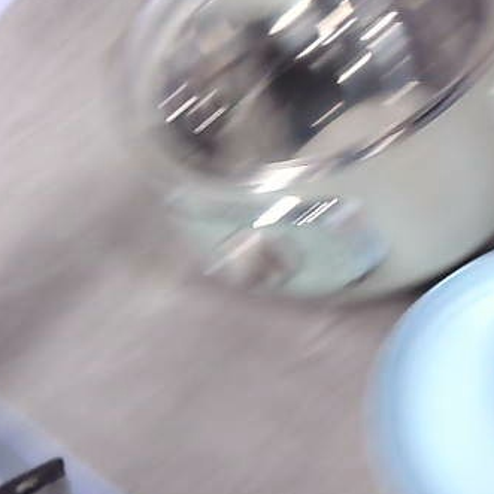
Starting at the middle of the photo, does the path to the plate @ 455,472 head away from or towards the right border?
towards

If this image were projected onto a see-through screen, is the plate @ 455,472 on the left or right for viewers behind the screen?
left

